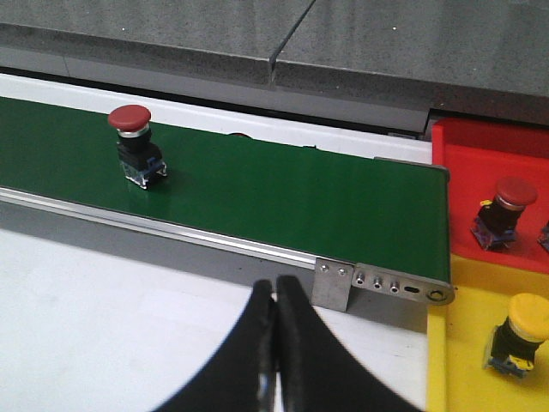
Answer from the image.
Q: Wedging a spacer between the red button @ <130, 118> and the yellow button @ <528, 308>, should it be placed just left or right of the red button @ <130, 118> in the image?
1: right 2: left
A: 1
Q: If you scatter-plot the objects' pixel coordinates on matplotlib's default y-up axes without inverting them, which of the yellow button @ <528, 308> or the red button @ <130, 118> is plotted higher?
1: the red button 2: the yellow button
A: 2
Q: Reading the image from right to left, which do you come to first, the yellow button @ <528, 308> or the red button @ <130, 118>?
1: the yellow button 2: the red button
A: 1
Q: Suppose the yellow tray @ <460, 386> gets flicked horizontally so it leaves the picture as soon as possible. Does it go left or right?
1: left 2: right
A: 2
